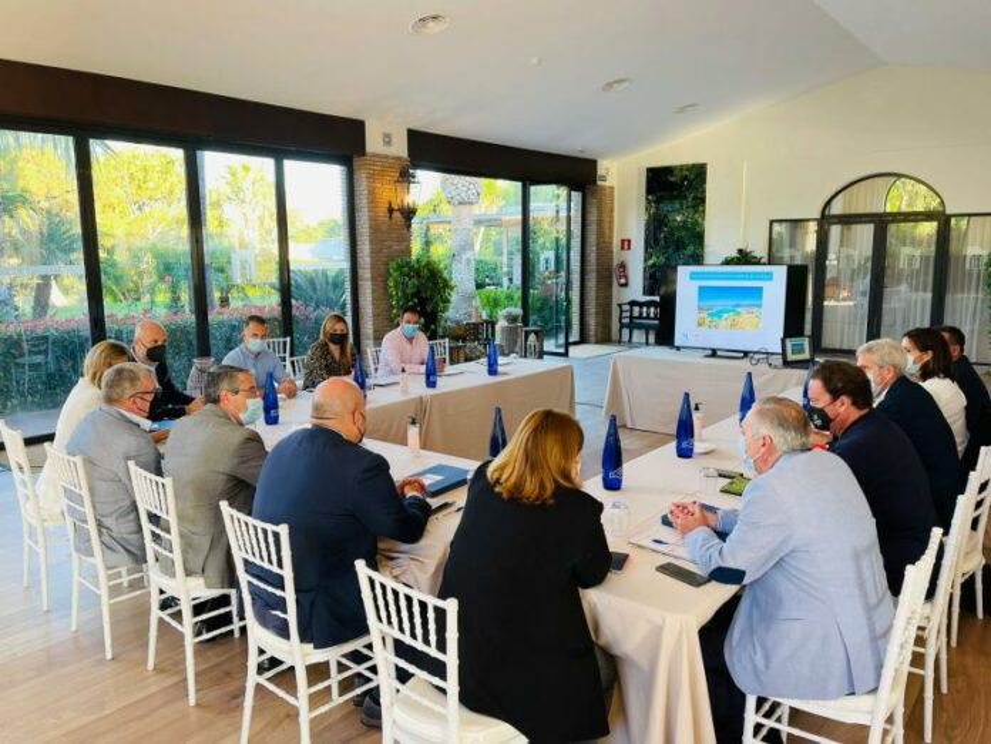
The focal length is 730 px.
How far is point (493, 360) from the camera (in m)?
5.773
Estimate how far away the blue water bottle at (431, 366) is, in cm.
527.3
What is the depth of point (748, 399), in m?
4.102
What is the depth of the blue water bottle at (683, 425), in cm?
333.0
